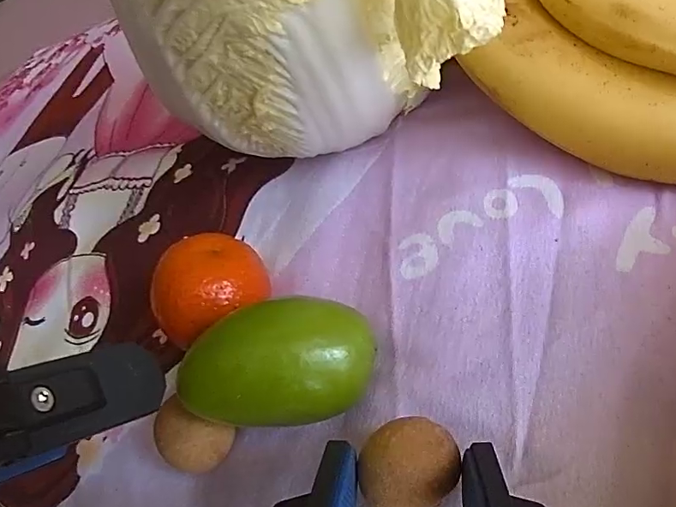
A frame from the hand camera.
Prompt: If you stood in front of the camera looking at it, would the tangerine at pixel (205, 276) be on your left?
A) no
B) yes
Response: A

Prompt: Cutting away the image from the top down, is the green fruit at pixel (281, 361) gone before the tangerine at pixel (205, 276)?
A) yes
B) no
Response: B

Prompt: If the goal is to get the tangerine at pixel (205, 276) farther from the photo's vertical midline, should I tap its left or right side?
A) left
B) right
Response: B

